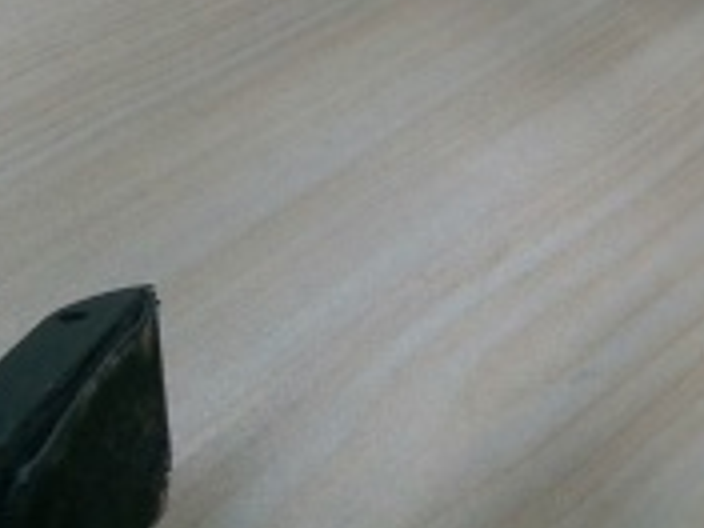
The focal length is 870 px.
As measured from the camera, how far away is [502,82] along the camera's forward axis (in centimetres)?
15.7

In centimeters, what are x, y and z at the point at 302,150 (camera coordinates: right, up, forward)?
(-0.8, 1.9, 14.6)

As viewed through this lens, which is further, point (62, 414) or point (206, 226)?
point (206, 226)

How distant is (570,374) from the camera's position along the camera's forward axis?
12.8cm

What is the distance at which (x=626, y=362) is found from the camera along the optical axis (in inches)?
5.11

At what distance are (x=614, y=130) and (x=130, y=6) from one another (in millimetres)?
90

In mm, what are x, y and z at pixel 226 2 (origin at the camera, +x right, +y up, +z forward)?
(-23, 48, 163)

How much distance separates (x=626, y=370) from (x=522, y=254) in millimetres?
25

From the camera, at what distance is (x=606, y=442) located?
12.3 centimetres

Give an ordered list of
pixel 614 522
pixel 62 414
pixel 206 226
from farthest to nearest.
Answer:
1. pixel 206 226
2. pixel 614 522
3. pixel 62 414

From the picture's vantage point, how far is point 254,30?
159 millimetres

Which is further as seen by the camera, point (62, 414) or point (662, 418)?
point (662, 418)

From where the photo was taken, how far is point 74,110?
14.7cm

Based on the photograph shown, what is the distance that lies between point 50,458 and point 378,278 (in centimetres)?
7.2

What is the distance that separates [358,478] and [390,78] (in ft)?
0.240

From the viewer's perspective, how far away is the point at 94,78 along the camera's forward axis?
0.496ft

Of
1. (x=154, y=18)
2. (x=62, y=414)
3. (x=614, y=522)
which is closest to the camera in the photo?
(x=62, y=414)

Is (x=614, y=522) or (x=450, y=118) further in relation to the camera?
(x=450, y=118)

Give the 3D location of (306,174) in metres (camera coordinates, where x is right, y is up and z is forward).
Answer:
(-0.007, 0.015, 0.144)

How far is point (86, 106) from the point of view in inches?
5.82

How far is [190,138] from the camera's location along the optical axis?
14.6 centimetres

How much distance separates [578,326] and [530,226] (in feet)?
0.063

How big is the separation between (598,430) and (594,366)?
0.010 metres
